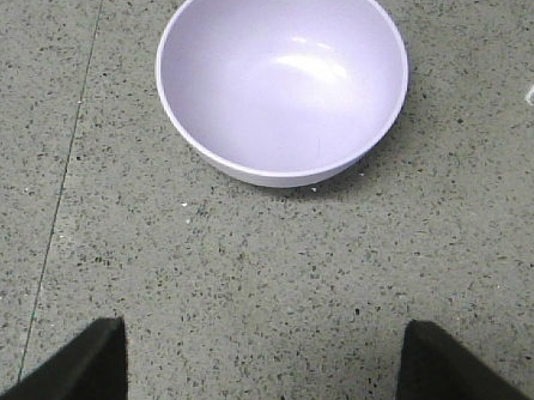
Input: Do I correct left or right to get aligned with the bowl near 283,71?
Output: right
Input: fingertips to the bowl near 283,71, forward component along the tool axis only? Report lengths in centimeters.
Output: 26.9
